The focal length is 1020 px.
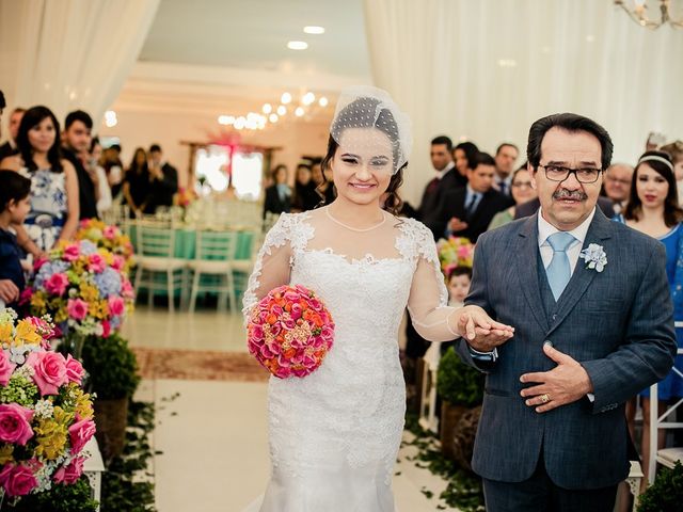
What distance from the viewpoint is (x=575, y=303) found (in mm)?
3049

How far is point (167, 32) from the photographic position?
15.3 m

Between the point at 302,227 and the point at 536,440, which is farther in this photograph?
the point at 302,227

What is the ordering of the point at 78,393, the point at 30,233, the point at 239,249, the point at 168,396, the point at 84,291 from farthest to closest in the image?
1. the point at 239,249
2. the point at 168,396
3. the point at 30,233
4. the point at 84,291
5. the point at 78,393

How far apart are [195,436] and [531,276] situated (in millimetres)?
4378

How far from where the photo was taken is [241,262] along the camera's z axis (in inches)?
542

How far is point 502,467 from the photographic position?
10.2 feet

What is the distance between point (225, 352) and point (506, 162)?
3.51 metres

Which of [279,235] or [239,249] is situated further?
[239,249]

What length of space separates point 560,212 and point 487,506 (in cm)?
96

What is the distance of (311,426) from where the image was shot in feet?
11.5

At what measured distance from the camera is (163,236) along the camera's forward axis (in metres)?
13.1

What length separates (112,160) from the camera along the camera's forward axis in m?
14.2

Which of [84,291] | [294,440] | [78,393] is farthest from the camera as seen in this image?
[84,291]

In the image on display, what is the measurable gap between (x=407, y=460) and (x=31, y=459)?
400cm

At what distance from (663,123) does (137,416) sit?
5.36m

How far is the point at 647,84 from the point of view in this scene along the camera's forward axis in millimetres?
9258

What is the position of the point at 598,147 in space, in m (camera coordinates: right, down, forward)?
(0.78, -0.33, 3.08)

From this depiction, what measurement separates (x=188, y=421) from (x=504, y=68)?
14.0ft

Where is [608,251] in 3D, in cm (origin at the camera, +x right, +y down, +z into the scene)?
(81, -1, 309)

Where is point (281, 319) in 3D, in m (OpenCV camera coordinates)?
(-0.19, 0.20, 3.26)

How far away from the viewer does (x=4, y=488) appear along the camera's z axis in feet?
9.06

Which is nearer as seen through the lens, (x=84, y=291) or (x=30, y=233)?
(x=84, y=291)
